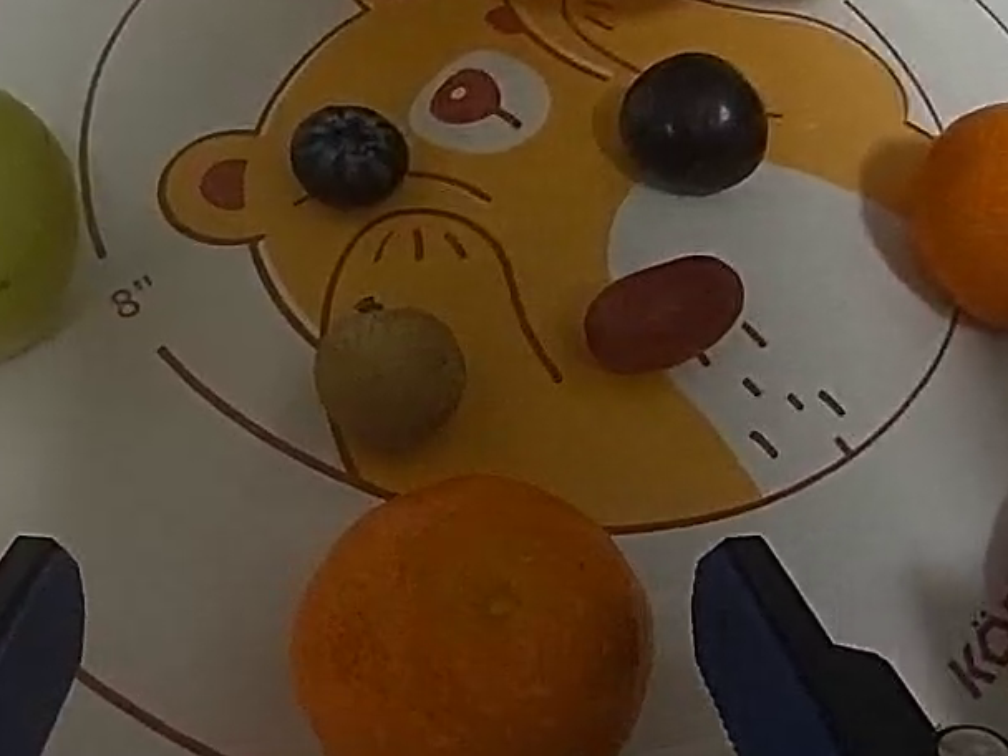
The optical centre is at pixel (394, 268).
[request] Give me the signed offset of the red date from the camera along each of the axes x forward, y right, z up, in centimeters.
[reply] (16.7, 4.6, -0.5)
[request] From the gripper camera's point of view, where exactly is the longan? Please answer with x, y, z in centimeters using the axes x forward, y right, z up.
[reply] (15.4, 0.0, -1.4)
